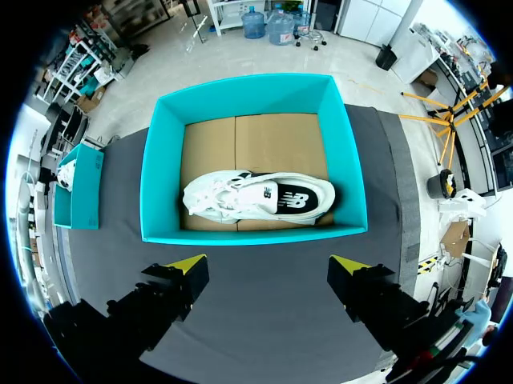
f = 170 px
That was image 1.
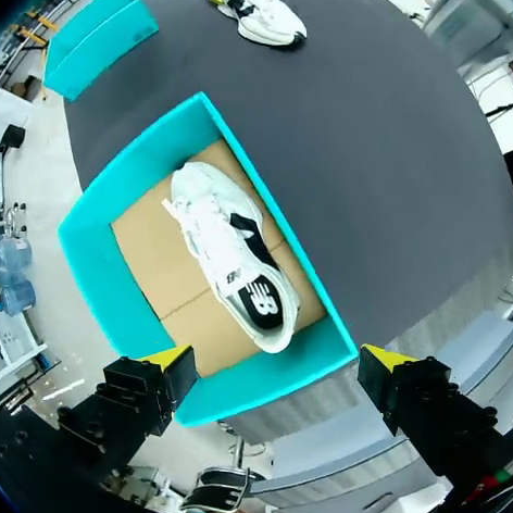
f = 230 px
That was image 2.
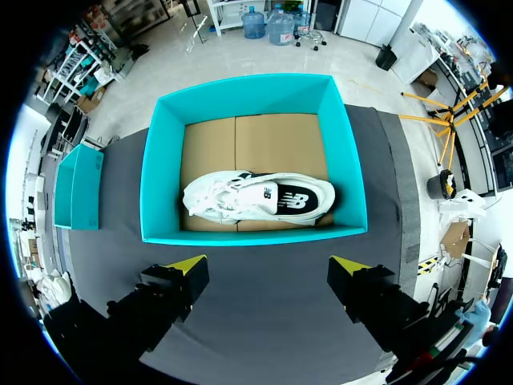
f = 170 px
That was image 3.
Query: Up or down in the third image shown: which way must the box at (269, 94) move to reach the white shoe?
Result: Down
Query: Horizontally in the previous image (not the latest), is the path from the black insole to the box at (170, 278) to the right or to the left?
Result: Left
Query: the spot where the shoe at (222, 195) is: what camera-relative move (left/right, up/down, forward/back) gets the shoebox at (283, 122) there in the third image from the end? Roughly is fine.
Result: Left by 12 cm; down by 18 cm; back by 10 cm
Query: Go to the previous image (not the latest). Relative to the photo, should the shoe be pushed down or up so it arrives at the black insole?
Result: Down
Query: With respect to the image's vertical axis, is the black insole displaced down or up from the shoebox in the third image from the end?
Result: Down
